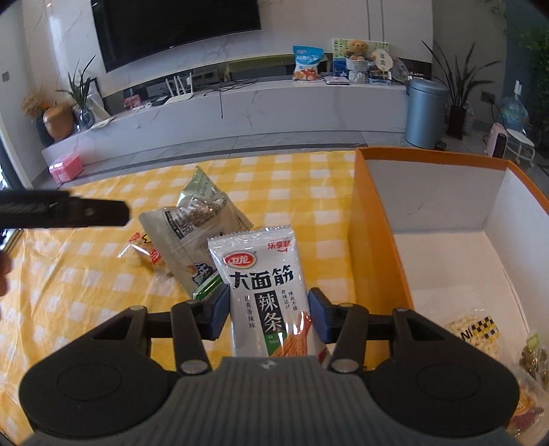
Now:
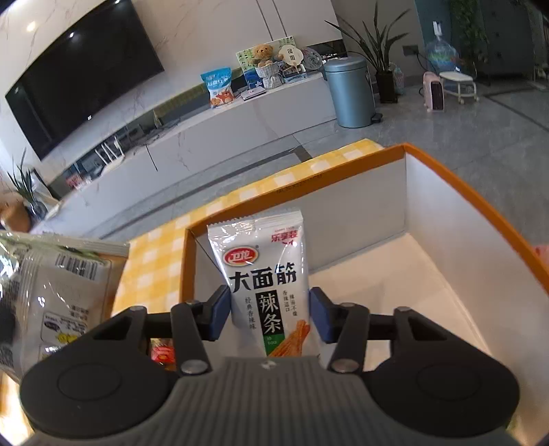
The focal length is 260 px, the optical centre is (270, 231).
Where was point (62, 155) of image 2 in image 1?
[129, 74]
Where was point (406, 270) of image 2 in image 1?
[481, 257]
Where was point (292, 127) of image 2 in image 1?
[362, 124]
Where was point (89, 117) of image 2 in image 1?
[171, 46]
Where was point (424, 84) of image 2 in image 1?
[491, 133]
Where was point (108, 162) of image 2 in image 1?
[175, 95]
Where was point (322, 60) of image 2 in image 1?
[408, 75]
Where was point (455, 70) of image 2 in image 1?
[521, 132]
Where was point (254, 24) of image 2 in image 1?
[357, 19]
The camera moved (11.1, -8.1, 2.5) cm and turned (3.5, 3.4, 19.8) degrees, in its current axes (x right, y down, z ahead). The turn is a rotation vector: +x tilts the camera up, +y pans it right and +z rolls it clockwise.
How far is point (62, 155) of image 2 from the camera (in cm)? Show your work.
Same point in image 1: (129, 74)
Lens distortion: too large to triangulate
Depth ≈ 146.8 cm
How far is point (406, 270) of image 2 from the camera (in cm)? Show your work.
Same point in image 1: (481, 257)
Lens distortion: too large to triangulate
Depth ≈ 23.3 cm
